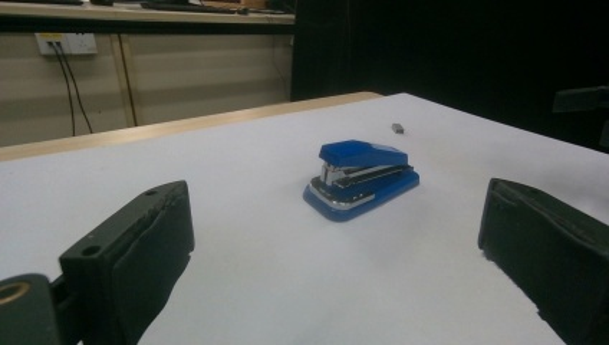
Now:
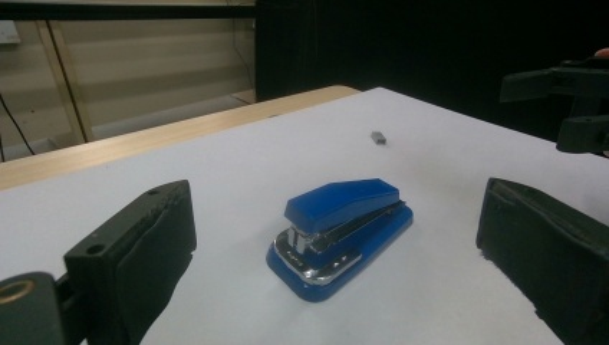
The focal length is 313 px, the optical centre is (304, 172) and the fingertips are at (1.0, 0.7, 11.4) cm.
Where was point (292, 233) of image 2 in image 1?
[323, 171]
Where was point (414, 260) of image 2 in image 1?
[417, 207]
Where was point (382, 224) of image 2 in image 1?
[394, 180]
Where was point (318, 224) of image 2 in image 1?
[343, 161]
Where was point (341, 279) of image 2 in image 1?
[358, 209]
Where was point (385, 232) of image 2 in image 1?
[395, 185]
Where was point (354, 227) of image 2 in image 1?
[370, 176]
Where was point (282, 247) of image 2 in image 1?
[316, 184]
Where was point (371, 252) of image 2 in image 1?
[383, 196]
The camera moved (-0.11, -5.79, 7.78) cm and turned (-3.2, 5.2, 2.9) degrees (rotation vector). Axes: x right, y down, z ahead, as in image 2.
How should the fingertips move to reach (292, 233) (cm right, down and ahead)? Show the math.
In image 1: (323, 171)
Lens distortion: small
With the camera's turn undone = (323, 171) rotated by (3.2, -5.2, -2.9) degrees = (294, 153)
Disparity in y = 153 − 233 = -80 px
Pixels from centre = 153 − 172 = -19 px
Depth = (focal length × move down − pixels from centre × move ahead) / disparity = (313 × (-5.79) − (-19) × 7.78) / (-80) = (-1812.27 − (-147.82)) / (-80) = -1664.45 / (-80) = 20.8 cm
Right of the camera = (x − centre x) × depth / focal length = (292 − 304) × 20.8 / 313 = -0.8 cm
Down from the camera = (y − centre y) × depth / focal length = (233 − 172) × 20.8 / 313 = 4.1 cm
Offset = (right, down, depth) − fingertips = (-0.8, 4.1, 20.8) − (1.0, 0.7, 11.4) = (-1.8, 3.4, 9.4) cm
Between the fingers? no
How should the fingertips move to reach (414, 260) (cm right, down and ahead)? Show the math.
In image 1: (417, 207)
Lens distortion: small
With the camera's turn undone = (417, 207) rotated by (3.2, -5.2, -2.9) degrees = (387, 184)
Disparity in y = 184 − 260 = -76 px
Pixels from centre = 184 − 172 = 12 px
Depth = (focal length × move down − pixels from centre × move ahead) / disparity = (313 × (-5.79) − 12 × 7.78) / (-76) = (-1812.27 − 93.36) / (-76) = -1905.63 / (-76) = 25.1 cm
Right of the camera = (x − centre x) × depth / focal length = (414 − 304) × 25.1 / 313 = 8.8 cm
Down from the camera = (y − centre y) × depth / focal length = (260 − 172) × 25.1 / 313 = 7.1 cm
Offset = (right, down, depth) − fingertips = (8.8, 7.1, 25.1) − (1.0, 0.7, 11.4) = (7.8, 6.4, 13.7) cm
Between the fingers? no
